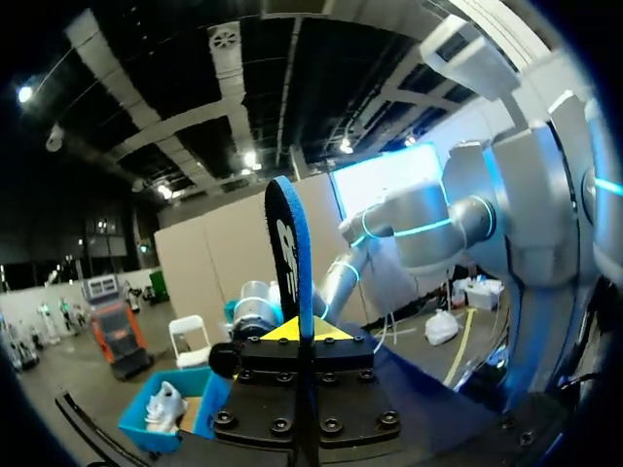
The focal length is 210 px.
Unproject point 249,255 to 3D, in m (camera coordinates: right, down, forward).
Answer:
(-0.652, 0.185, 2.170)

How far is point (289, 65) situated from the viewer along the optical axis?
11.609 ft

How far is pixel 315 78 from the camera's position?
409.6 cm

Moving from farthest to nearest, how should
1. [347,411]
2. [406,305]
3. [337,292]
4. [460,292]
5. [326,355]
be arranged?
[406,305] → [460,292] → [337,292] → [326,355] → [347,411]

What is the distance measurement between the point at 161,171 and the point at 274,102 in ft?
14.720

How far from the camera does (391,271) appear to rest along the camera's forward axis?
7.618 ft

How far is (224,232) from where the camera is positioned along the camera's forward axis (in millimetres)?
2199

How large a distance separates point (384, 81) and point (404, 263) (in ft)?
20.849

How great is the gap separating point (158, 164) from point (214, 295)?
5.819 metres

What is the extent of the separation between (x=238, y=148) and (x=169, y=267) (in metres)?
5.006

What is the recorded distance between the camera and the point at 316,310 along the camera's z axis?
455mm

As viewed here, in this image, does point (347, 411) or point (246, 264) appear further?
point (246, 264)

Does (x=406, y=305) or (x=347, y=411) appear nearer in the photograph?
(x=347, y=411)

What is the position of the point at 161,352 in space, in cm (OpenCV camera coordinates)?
(-263.3, 202.7, 251.3)

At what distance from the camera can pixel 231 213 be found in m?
2.212

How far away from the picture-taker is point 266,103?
15.019 ft

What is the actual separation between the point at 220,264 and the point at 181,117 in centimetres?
435.1

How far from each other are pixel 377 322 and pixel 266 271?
144.4 centimetres

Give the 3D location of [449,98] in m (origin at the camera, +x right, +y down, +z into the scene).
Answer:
(4.913, -4.921, 4.714)

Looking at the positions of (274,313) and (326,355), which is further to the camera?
(274,313)

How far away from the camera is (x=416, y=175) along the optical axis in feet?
5.466

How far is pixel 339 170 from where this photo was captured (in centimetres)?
193.0

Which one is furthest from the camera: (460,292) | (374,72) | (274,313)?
(374,72)
